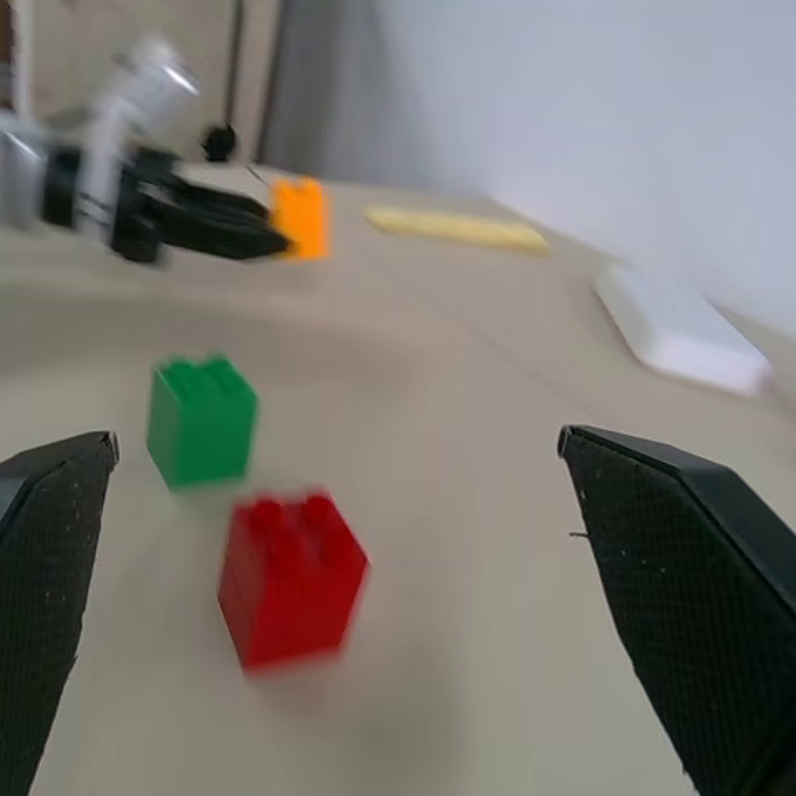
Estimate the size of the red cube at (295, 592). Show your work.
Physical span ≈ 5.0 cm
Endpoints: (273, 495), (311, 658)
Span in pixels = sqrt((311 - 273)^2 + (658 - 495)^2) = 167 px
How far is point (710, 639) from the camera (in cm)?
6.8
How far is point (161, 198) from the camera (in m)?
0.35
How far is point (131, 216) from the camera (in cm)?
35.1
